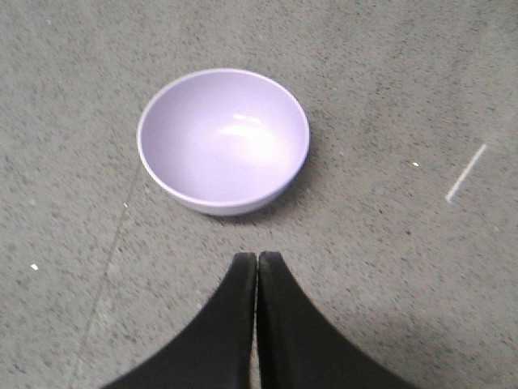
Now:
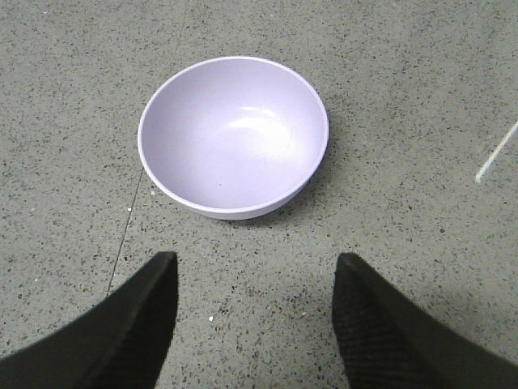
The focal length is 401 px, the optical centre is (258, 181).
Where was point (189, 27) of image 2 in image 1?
[185, 42]
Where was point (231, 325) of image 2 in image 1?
hidden
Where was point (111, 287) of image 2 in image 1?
[107, 276]
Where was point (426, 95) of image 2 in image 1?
[396, 113]
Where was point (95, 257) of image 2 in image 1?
[91, 248]
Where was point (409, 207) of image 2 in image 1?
[380, 211]
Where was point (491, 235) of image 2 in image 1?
[451, 238]
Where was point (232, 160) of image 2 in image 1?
[222, 163]
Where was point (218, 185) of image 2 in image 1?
[208, 186]
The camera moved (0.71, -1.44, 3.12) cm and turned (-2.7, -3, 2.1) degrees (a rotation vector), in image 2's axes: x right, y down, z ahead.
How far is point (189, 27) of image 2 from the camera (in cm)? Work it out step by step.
Same point in image 1: (185, 42)
Lens distortion: small
Corrected for the turn = (185, 42) rotated by (2.7, 3, -2.1) degrees = (200, 24)
Shift in x = 200 - 189 = 11 px
Pixels from centre = 200 - 258 = -58 px
Depth = (focal length * move right - pixels from centre * move ahead) / shift = (401 * 0.71 - (-58) * 3.12) / 11 = (284.71 - (-180.96)) / 11 = 465.67 / 11 = 42.3 cm
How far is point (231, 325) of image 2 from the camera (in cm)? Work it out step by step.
Same point in image 1: hidden, so can't triangulate
Depth: about 27.4 cm
